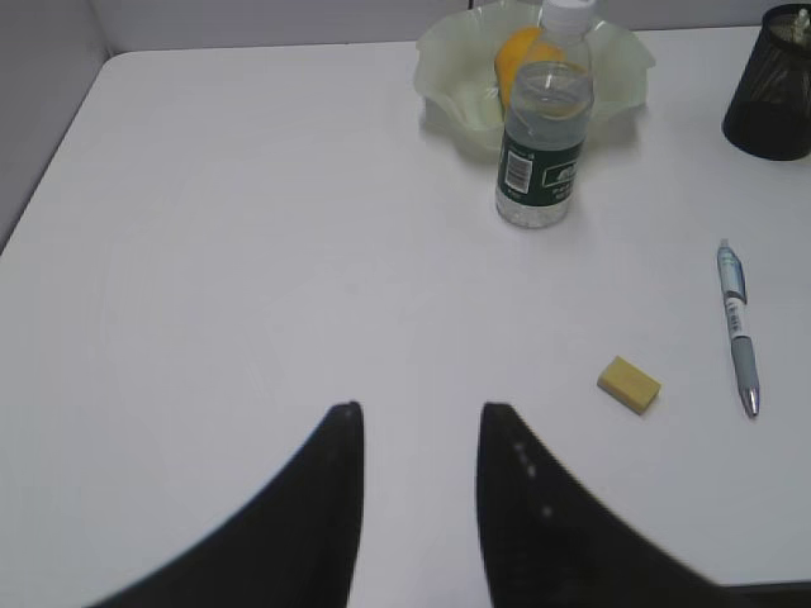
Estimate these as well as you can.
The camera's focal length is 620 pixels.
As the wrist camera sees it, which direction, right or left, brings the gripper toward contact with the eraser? right
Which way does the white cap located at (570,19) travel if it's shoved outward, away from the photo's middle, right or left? right
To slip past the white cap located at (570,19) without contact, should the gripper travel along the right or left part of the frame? left
